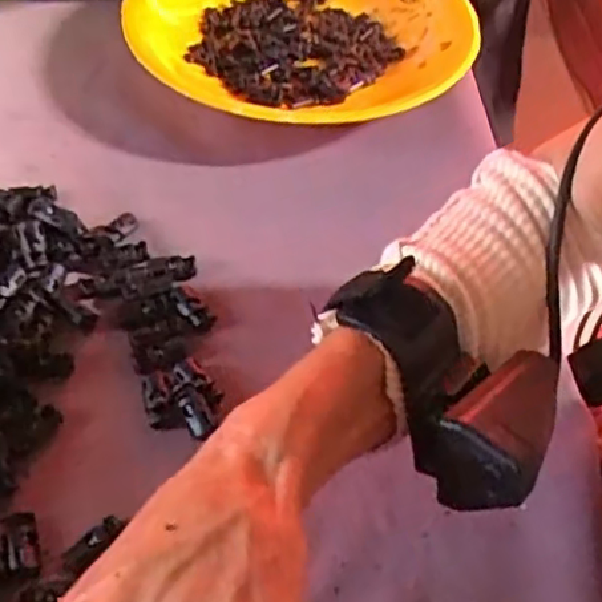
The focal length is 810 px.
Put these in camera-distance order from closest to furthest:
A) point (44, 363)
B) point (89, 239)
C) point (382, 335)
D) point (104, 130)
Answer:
point (382, 335), point (44, 363), point (89, 239), point (104, 130)

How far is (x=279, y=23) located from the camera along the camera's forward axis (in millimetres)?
614

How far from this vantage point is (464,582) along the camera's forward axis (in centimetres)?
34.9

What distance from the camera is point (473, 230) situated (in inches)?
13.04

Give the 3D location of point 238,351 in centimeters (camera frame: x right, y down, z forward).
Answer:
(-3.3, 2.6, 42.3)

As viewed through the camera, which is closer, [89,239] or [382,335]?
[382,335]

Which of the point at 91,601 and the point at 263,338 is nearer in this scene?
the point at 91,601

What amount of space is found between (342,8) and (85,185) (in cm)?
26.8

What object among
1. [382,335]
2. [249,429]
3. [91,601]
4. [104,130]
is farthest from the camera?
[104,130]

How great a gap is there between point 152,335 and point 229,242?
5.18 inches

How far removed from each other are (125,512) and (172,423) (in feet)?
0.153

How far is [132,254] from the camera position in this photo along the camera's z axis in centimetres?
45.4

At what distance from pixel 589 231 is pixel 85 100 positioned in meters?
0.365

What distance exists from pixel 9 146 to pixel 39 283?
0.439 feet

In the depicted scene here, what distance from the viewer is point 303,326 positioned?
0.431 m

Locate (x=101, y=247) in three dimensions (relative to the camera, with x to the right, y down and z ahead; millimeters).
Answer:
(-111, -30, 454)

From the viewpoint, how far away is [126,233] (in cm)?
46.2

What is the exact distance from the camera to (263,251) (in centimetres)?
54.7

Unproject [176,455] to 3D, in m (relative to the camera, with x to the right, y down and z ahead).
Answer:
(-0.059, 0.073, 0.385)

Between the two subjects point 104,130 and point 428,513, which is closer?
point 428,513

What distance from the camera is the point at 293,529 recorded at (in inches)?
8.66

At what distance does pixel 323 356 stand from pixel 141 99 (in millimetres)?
353

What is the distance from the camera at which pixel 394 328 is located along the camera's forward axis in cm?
28.1
